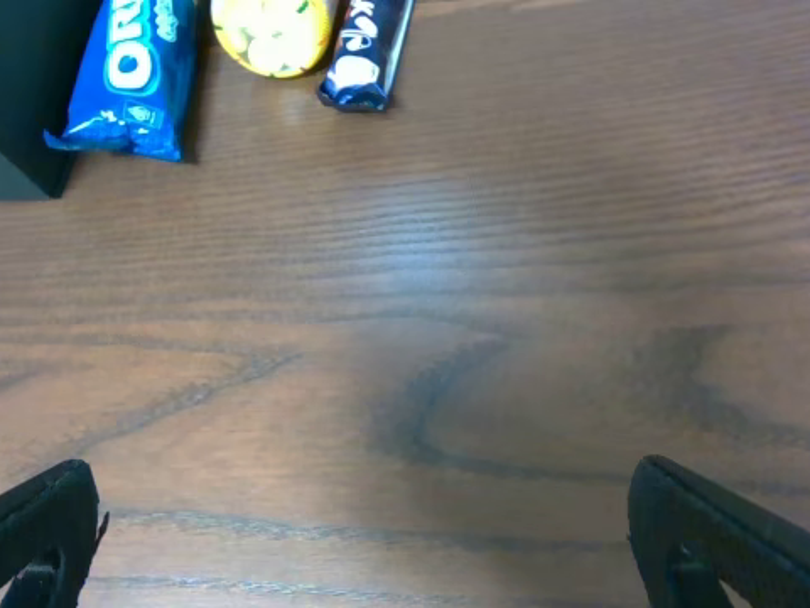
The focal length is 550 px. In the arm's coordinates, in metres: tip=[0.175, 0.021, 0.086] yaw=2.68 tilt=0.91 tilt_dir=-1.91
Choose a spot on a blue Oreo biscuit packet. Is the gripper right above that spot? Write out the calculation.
Blue Oreo biscuit packet: pixel (135, 73)
Going straight down, the gripper lands at: (401, 539)
Error right in the picture ~ -0.113 m
Error up in the picture ~ 0.195 m
Picture right, in the arm's axes = (cos(yaw), sin(yaw)) = (cos(2.68), sin(2.68)) = (-0.895, 0.445)
Picture up, in the arm's axes = (-sin(yaw), cos(yaw)) = (-0.445, -0.895)
Move = error right * picture right + error up * picture up = -0.113 * (-0.895, 0.445) + 0.195 * (-0.445, -0.895) = (0.014, -0.225) m
New position = tip + move = (0.175, 0.021) + (0.014, -0.225) = (0.189, -0.204) m
Distance to move = sqrt(0.014**2 + (-0.225)**2) = 0.225 m
Lined up (within 0.02 m)? 0.225 >= 0.02, so no
